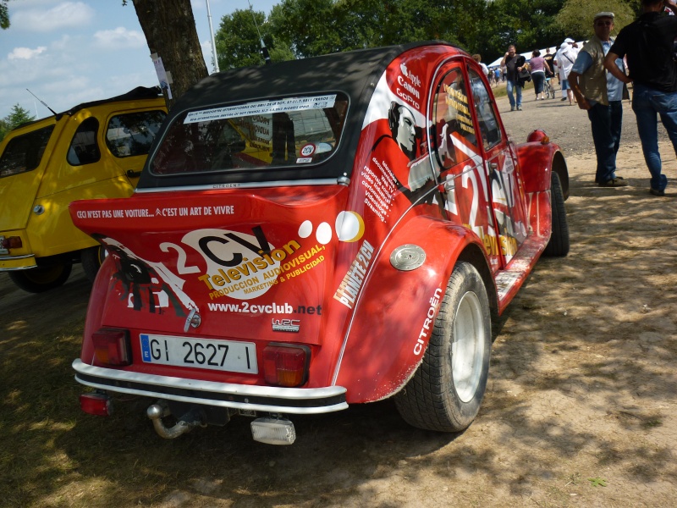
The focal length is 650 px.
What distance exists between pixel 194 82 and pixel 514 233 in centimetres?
313

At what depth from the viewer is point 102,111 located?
7918 mm

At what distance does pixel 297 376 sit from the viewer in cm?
287

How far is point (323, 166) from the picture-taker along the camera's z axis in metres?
3.42

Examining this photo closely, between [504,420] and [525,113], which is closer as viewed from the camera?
[504,420]

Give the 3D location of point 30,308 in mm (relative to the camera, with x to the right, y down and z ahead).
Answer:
(-3551, 630, 7555)

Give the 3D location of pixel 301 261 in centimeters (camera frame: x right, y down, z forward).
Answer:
(-17, 3, 294)

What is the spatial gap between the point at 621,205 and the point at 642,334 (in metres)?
3.60

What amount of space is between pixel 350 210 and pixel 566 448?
154 cm

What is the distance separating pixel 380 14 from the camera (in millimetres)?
8250

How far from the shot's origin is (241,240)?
9.40 ft

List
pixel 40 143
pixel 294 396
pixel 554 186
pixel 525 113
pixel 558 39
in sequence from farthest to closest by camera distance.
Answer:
pixel 558 39 > pixel 525 113 > pixel 40 143 > pixel 554 186 > pixel 294 396

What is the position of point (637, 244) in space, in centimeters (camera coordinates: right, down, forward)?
(275, -9, 603)

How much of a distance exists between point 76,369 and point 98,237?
77cm

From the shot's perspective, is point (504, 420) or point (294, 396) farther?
point (504, 420)

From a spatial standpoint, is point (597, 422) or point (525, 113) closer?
point (597, 422)

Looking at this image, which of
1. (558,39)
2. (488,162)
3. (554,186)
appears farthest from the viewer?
(558,39)

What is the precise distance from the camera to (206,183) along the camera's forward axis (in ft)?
12.6

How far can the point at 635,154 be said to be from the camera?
10.2 metres

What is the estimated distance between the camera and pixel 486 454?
3.20m

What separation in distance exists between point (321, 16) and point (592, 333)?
16.9 ft

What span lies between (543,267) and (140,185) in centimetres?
358

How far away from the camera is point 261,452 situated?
3.54m
